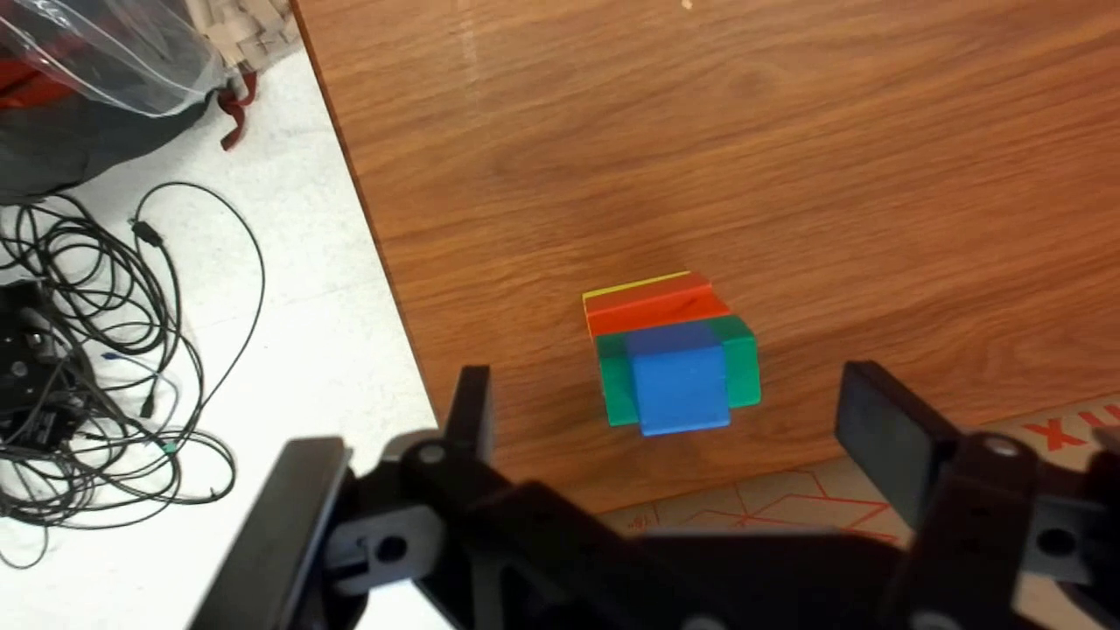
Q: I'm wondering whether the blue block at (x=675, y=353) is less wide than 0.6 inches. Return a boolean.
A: false
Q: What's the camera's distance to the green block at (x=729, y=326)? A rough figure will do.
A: Close to 10 inches.
